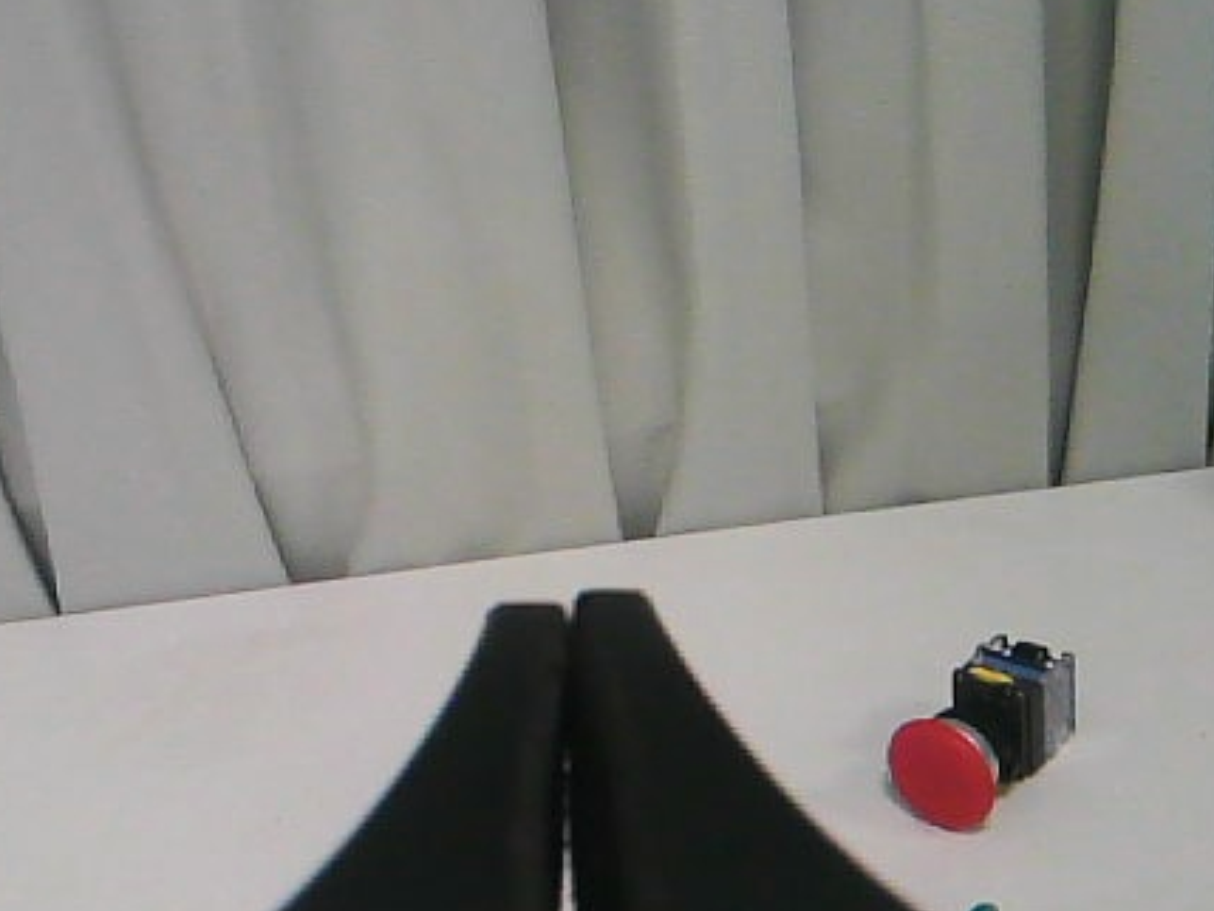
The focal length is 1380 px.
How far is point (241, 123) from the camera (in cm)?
60.2
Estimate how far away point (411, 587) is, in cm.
67.6
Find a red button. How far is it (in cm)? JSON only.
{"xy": [943, 765], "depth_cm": 45.8}
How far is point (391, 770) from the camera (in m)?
0.534
